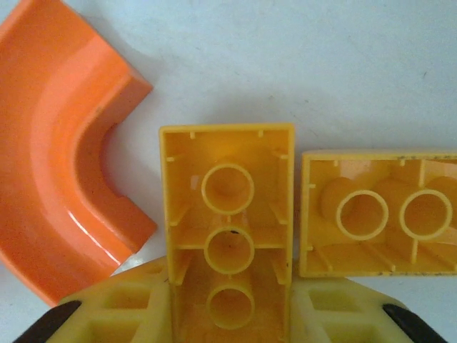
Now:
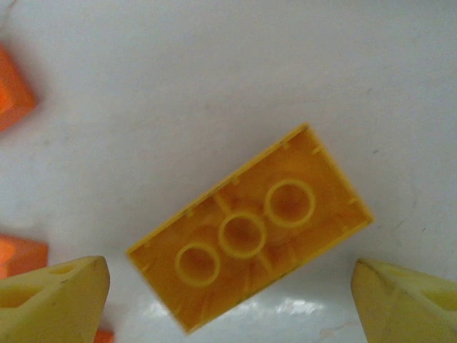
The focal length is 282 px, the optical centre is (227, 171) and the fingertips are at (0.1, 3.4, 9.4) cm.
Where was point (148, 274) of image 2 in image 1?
[311, 194]
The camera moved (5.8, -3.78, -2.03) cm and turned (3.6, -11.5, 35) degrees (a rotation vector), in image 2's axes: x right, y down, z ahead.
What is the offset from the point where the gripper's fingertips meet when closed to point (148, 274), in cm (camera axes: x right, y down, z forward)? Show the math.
In image 1: (311, 194)
Lens distortion: small
Corrected for the turn = (311, 194) rotated by (-3.6, 11.5, -35) degrees = (377, 139)
Parallax in x = 377 − 148 = 229 px
Pixels from centre = 377 − 227 = 150 px
Depth = (focal length × move right − pixels from centre × move ahead) / parallax = (282 × 5.8 − 150 × (-2.03)) / 229 = (1635.6 − (-304.5)) / 229 = 1940.1 / 229 = 8.5 cm
Right of the camera = (x − centre x) × depth / focal length = (148 − 227) × 8.5 / 282 = -2.4 cm
Down from the camera = (y − centre y) × depth / focal length = (274 − 171) × 8.5 / 282 = 3.1 cm
From the fingertips = (right, down, depth) − fingertips = (-2.4, 3.1, 8.5) − (0.1, 3.4, 9.4) = (-2.5, -0.3, -0.9) cm
Would closing now pinch that exact spot? maybe
